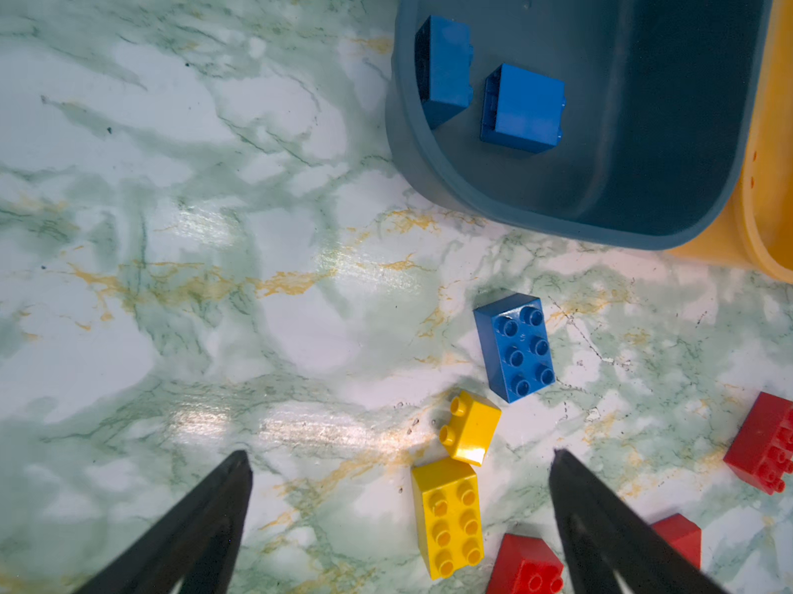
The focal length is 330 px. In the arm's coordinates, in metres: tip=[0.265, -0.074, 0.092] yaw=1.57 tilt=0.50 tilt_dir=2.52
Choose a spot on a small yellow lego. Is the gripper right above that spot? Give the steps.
Small yellow lego: at (442, 480)
Where the gripper would land: (343, 370)
Gap right in the picture ~ 0.050 m
Gap up in the picture ~ -0.057 m
Picture right, in the arm's axes = (cos(yaw), sin(yaw)) = (cos(1.57), sin(1.57)) = (0.001, 1.000)
Picture up, in the arm's axes = (-sin(yaw), cos(yaw)) = (-1.000, 0.001)
Move = gap right * picture right + gap up * picture up = 0.050 * (0.001, 1.000) + (-0.057) * (-1.000, 0.001) = (0.057, 0.050) m
New position = tip + move = (0.265, -0.074) + (0.057, 0.050) = (0.322, -0.024) m
Distance to move = sqrt(0.057**2 + 0.050**2) = 0.076 m
Lined up (within 0.02 m)? 0.076 >= 0.02, so no
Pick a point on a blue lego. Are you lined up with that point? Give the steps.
Blue lego: at (512, 331)
Where the gripper would land: (343, 370)
Gap right in the picture ~ 0.087 m
Gap up in the picture ~ 0.018 m
Picture right, in the arm's axes = (cos(yaw), sin(yaw)) = (cos(1.57), sin(1.57)) = (0.001, 1.000)
Picture up, in the arm's axes = (-sin(yaw), cos(yaw)) = (-1.000, 0.001)
Move = gap right * picture right + gap up * picture up = 0.087 * (0.001, 1.000) + 0.018 * (-1.000, 0.001) = (-0.018, 0.087) m
New position = tip + move = (0.265, -0.074) + (-0.018, 0.087) = (0.247, 0.013) m
Distance to move = sqrt((-0.018)**2 + 0.087**2) = 0.089 m
Lined up (within 0.02 m)? 0.089 >= 0.02, so no
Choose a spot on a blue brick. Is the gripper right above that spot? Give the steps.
Blue brick: at (442, 39)
Where the gripper would land: (343, 370)
Gap right in the picture ~ 0.038 m
Gap up in the picture ~ 0.142 m
Picture right, in the arm's axes = (cos(yaw), sin(yaw)) = (cos(1.57), sin(1.57)) = (0.001, 1.000)
Picture up, in the arm's axes = (-sin(yaw), cos(yaw)) = (-1.000, 0.001)
Move = gap right * picture right + gap up * picture up = 0.038 * (0.001, 1.000) + 0.142 * (-1.000, 0.001) = (-0.142, 0.038) m
New position = tip + move = (0.265, -0.074) + (-0.142, 0.038) = (0.123, -0.036) m
Distance to move = sqrt((-0.142)**2 + 0.038**2) = 0.147 m
Lined up (within 0.02 m)? 0.147 >= 0.02, so no
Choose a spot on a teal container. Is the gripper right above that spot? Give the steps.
Teal container: at (654, 64)
Where the gripper would land: (343, 370)
Gap right in the picture ~ 0.173 m
Gap up in the picture ~ 0.156 m
Picture right, in the arm's axes = (cos(yaw), sin(yaw)) = (cos(1.57), sin(1.57)) = (0.001, 1.000)
Picture up, in the arm's axes = (-sin(yaw), cos(yaw)) = (-1.000, 0.001)
Move = gap right * picture right + gap up * picture up = 0.173 * (0.001, 1.000) + 0.156 * (-1.000, 0.001) = (-0.156, 0.173) m
New position = tip + move = (0.265, -0.074) + (-0.156, 0.173) = (0.109, 0.099) m
Distance to move = sqrt((-0.156)**2 + 0.173**2) = 0.233 m
Lined up (within 0.02 m)? 0.233 >= 0.02, so no
